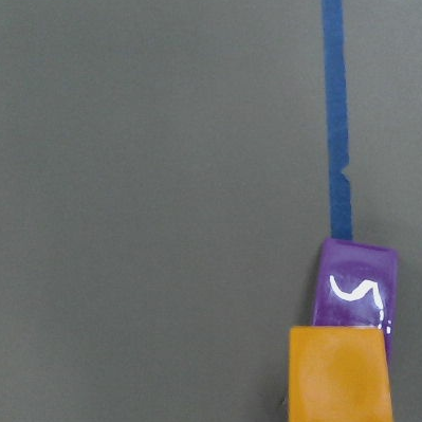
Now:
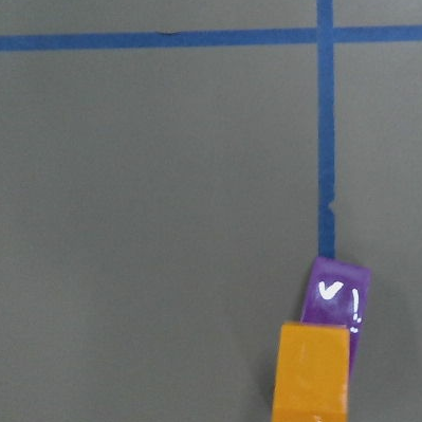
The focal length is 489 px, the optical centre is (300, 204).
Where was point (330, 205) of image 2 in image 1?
[344, 171]
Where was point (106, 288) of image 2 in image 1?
[61, 285]
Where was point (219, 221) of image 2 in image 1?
[204, 195]
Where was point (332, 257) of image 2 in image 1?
[349, 236]
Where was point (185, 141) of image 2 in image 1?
[158, 96]
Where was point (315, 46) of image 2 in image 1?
out of view
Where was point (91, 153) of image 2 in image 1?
[39, 116]
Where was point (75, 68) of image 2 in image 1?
[17, 10]
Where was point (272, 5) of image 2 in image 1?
out of view
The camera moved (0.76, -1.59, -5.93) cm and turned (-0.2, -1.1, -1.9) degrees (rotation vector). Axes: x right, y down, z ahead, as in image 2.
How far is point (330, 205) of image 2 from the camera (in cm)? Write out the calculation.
Match in image 1: (344, 171)
Lens distortion: small
Corrected for the turn = (344, 171) rotated by (0.2, 1.1, 1.9) degrees = (355, 171)
Parallax in y = 171 - 205 = -34 px
Pixels from centre = 171 - 204 = -33 px
Depth = (focal length × move down - pixels from centre × move ahead) / parallax = (489 × (-1.59) - (-33) × (-5.93)) / (-34) = (-777.51 - 195.69) / (-34) = -973.2 / (-34) = 28.6 cm
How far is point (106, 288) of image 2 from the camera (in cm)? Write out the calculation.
Match in image 1: (61, 285)
Lens distortion: small
Corrected for the turn = (61, 285) rotated by (0.2, 1.1, 1.9) degrees = (70, 275)
Parallax in x = 70 - 106 = -36 px
Pixels from centre = 70 - 300 = -230 px
Depth = (focal length × move right - pixels from centre × move ahead) / parallax = (489 × 0.76 - (-230) × (-5.93)) / (-36) = (371.64 - 1363.9) / (-36) = -992.26 / (-36) = 27.6 cm
